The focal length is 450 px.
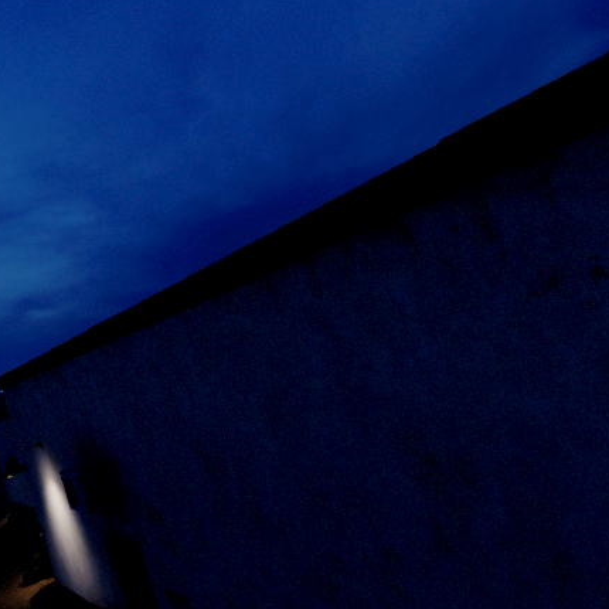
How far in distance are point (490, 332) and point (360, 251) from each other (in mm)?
894

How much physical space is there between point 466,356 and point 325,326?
3.26ft

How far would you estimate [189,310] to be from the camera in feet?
14.2

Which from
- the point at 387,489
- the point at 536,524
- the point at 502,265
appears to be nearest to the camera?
the point at 502,265

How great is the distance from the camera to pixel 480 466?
109 inches

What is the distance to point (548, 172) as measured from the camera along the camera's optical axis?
2151 mm

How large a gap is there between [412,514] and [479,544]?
42cm

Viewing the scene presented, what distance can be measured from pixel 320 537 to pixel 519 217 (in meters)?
2.91

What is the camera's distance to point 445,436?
9.43ft

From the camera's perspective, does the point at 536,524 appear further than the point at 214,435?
No

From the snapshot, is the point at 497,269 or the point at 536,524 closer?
the point at 497,269

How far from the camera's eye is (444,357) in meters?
2.74

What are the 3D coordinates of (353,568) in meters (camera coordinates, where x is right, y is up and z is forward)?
(0.35, -1.97, 3.68)

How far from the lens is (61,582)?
9261 millimetres

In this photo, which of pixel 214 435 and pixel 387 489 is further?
pixel 214 435

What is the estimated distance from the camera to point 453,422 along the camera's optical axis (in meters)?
2.81

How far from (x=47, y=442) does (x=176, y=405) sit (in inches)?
187

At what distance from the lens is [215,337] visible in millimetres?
4141

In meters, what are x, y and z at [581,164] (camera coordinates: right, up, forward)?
(1.24, 0.63, 2.06)

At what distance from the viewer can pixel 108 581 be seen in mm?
7417

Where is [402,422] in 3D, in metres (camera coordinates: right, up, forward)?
(0.62, -0.74, 3.05)

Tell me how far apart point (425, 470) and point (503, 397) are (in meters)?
0.77

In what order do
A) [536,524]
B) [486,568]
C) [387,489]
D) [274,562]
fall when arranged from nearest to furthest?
1. [536,524]
2. [486,568]
3. [387,489]
4. [274,562]
